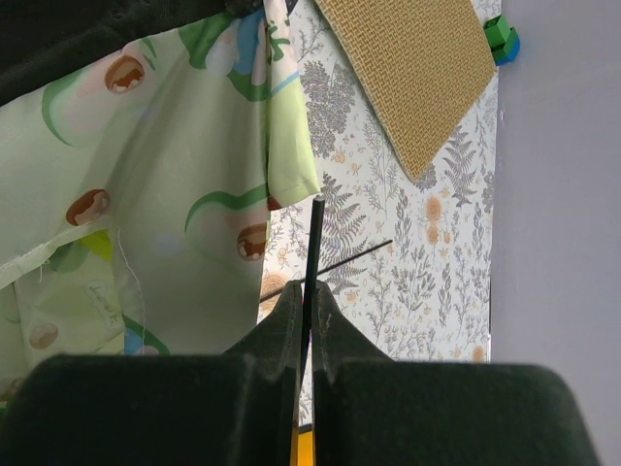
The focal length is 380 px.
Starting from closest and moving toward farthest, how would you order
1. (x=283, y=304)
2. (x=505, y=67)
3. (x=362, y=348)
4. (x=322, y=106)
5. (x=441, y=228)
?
(x=362, y=348), (x=283, y=304), (x=322, y=106), (x=441, y=228), (x=505, y=67)

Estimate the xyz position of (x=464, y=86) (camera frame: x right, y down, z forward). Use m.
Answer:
(0.261, -0.256, 0.644)

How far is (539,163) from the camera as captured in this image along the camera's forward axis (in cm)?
67.7

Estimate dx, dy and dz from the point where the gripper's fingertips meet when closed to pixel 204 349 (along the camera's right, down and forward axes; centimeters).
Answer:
(-4.2, 2.6, 0.6)

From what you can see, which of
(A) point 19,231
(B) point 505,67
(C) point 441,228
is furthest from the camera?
(B) point 505,67

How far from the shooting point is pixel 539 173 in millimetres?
677

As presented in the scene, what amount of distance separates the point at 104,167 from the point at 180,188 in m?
0.034

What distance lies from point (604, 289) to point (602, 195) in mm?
149

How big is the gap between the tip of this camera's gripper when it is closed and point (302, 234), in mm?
313

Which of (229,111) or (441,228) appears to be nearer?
(229,111)

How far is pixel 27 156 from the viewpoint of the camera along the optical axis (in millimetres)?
129

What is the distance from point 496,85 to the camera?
0.723 meters

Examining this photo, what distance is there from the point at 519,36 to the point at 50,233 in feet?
2.775

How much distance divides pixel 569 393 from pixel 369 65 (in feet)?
1.742

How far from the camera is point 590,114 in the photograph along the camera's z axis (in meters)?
0.618

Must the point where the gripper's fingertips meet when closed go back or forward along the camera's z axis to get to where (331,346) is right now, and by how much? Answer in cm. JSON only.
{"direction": "back", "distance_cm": 6.6}

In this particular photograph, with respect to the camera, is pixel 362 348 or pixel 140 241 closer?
pixel 362 348

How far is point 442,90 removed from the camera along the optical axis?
607 millimetres

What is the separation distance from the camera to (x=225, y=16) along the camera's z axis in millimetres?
113

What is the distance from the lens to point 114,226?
0.153m

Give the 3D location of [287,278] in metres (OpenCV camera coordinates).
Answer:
(-0.027, 0.048, 0.450)

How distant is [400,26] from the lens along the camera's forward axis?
0.539m

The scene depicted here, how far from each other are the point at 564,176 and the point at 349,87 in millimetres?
416

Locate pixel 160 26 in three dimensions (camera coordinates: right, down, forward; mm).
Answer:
(-47, -66, 118)

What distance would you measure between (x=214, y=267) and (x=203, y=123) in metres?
0.051

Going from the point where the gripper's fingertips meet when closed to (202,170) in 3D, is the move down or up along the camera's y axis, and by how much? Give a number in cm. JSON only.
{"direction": "up", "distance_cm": 4.2}
